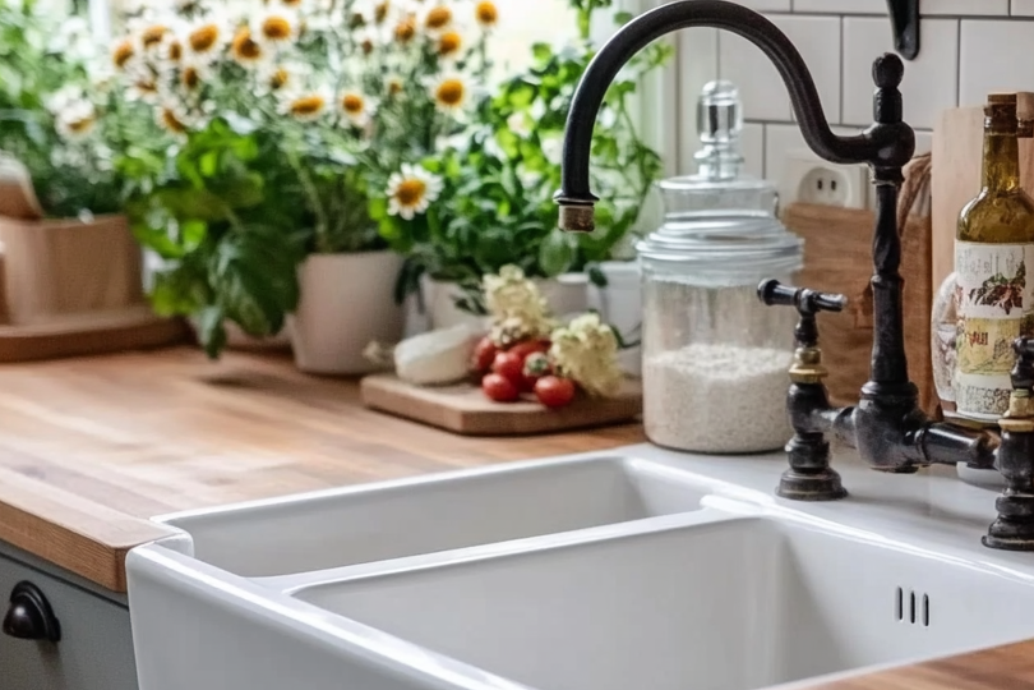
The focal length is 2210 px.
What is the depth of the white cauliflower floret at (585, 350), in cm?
219.5
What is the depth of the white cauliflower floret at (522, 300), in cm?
227.9
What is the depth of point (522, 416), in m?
2.209
